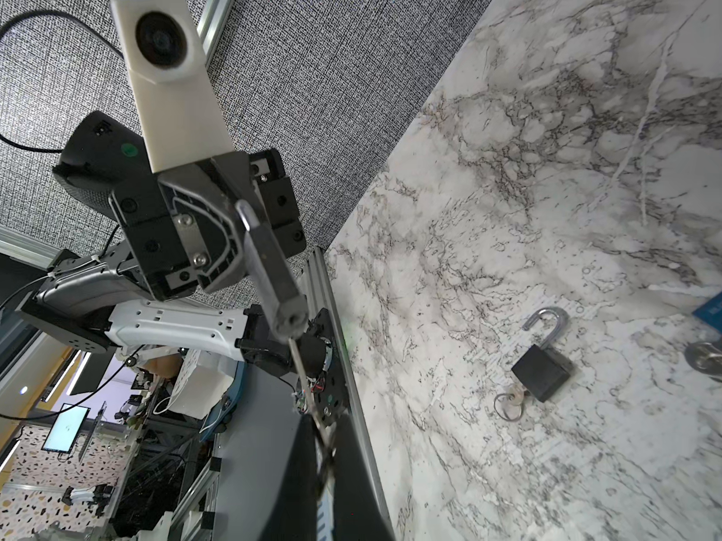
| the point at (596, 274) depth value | 25.6 centimeters |
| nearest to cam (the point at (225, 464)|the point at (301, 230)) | the point at (301, 230) |
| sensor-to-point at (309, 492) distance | 6.5 centimeters |
